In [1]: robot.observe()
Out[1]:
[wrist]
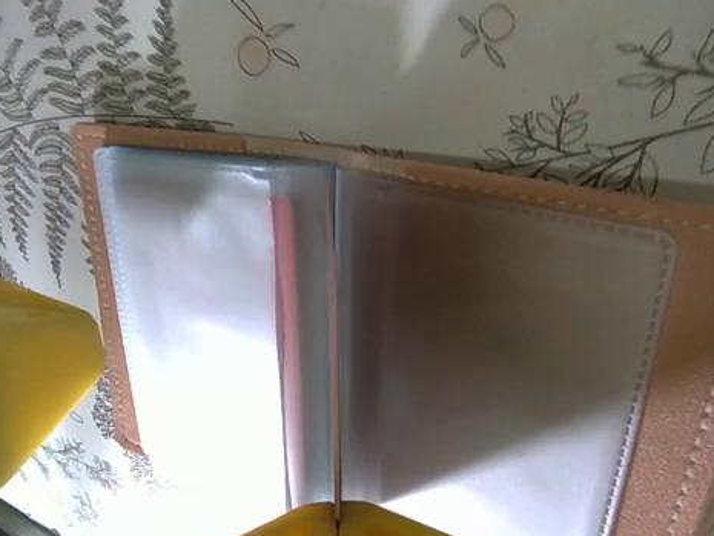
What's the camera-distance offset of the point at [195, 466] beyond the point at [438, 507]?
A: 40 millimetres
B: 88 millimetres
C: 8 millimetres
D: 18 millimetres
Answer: A
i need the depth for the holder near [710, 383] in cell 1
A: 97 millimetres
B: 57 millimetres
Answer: A
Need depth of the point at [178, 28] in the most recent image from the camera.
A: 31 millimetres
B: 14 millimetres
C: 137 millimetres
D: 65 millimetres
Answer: C
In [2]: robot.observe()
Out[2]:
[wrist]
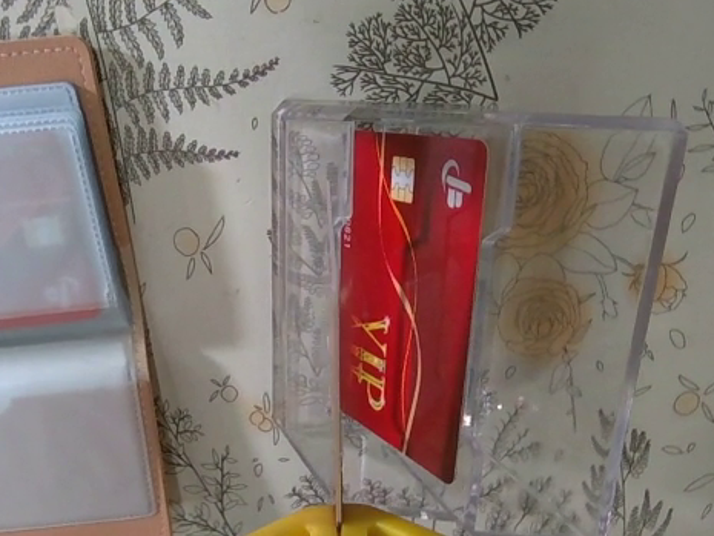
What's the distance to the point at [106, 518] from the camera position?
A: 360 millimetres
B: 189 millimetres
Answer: B
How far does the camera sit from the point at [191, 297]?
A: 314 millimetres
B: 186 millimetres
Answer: B
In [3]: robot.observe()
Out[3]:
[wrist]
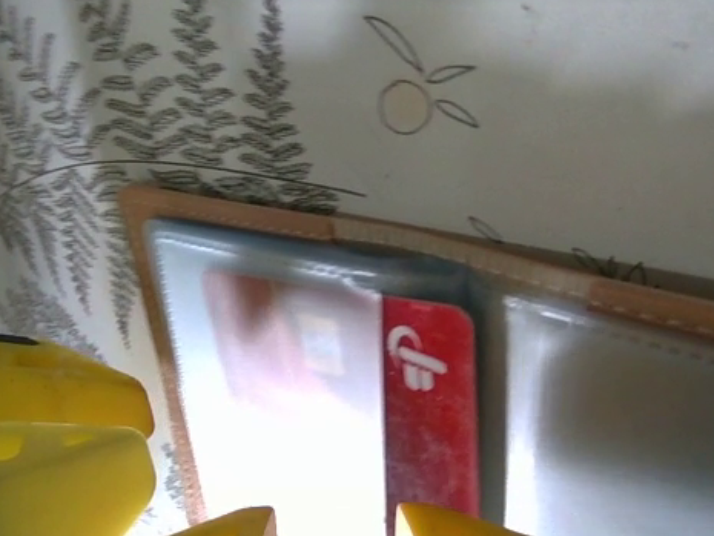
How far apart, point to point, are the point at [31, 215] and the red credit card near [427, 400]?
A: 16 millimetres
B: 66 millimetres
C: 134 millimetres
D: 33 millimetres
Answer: C
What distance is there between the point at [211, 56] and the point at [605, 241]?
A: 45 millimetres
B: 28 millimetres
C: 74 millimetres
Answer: C
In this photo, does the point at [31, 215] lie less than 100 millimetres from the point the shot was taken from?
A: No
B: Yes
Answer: A
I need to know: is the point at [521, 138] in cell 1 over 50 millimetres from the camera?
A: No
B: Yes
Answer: B
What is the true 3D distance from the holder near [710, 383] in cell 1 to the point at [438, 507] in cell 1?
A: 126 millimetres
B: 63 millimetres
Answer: B
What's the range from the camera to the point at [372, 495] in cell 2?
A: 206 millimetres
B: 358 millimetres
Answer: A
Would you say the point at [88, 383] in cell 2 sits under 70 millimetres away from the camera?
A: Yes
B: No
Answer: B
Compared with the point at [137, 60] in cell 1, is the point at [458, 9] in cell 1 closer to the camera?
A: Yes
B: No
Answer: A
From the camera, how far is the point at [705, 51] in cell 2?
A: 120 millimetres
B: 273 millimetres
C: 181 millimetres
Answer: C
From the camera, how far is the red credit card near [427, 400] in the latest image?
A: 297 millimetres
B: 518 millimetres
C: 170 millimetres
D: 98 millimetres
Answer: D
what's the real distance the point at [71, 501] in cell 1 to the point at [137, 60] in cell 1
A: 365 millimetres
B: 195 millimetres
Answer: B
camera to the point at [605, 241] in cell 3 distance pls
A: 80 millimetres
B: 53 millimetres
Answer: A
